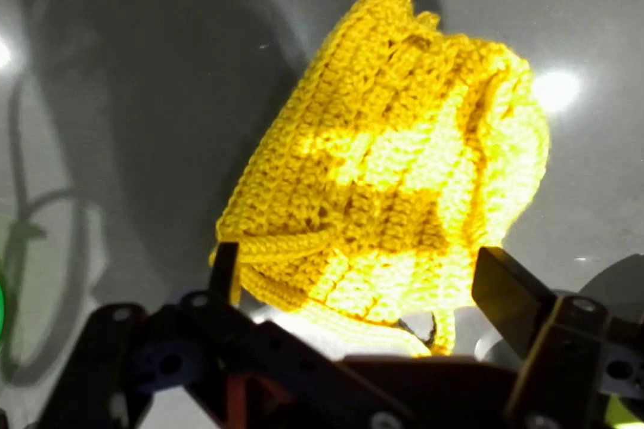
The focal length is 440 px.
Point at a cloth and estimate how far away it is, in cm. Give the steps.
Position in the image: (386, 149)
Endpoints: (314, 324), (466, 37)
Size in the image = sqrt((466 - 314)**2 + (324 - 37)**2) = 325 px
Actual size ~ 17.3 cm
Distance = focal length * actual size / size in the image = 440 * 17.3 / 325 = 23.4 cm
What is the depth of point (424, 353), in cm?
25.9
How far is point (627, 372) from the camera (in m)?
0.113
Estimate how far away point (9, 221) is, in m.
0.281
